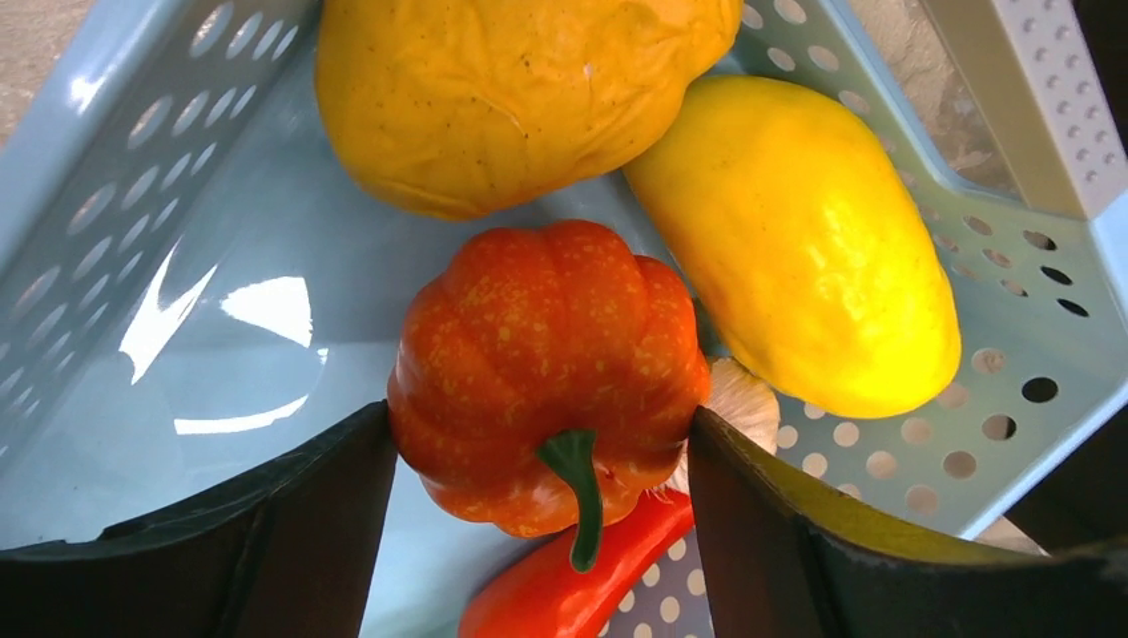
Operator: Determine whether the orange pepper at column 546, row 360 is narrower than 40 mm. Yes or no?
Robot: No
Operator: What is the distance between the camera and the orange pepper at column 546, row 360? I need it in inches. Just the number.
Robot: 4.7
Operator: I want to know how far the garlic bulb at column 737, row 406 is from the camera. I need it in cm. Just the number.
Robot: 16.9
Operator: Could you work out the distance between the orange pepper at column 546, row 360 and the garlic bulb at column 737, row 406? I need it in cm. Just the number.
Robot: 7.6
